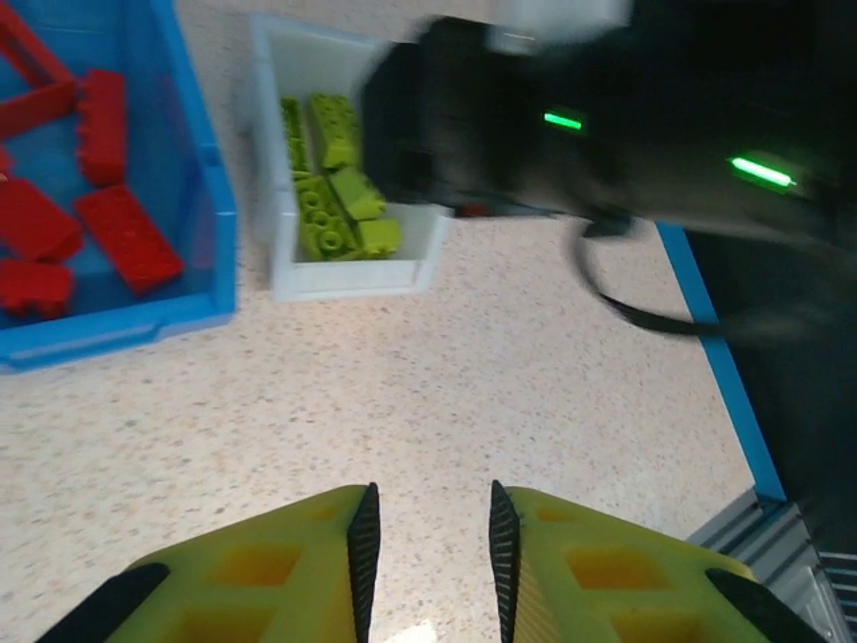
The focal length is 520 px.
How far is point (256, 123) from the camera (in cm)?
33.3
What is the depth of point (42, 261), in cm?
28.4
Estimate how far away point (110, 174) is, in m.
0.316
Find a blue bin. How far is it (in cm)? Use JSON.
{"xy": [129, 36], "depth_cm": 33.1}
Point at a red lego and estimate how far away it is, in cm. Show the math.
Pixel: (143, 257)
Endpoints: (96, 192), (163, 284)
Apparent size = √((163 − 96)² + (284 − 192)²) = 114 px
Actual size ≈ 6.6 cm
Depth = focal length × actual size ÷ apparent size = 520 × 6.6 ÷ 114 = 30.1 cm
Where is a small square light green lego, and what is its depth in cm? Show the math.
Pixel: (379, 235)
Endpoints: (360, 239), (401, 239)
Apparent size = 401 − 360 = 41 px
Actual size ≈ 3.1 cm
Depth = focal length × actual size ÷ apparent size = 520 × 3.1 ÷ 41 = 39.3 cm
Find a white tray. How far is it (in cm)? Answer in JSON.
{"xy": [301, 59], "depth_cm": 36.6}
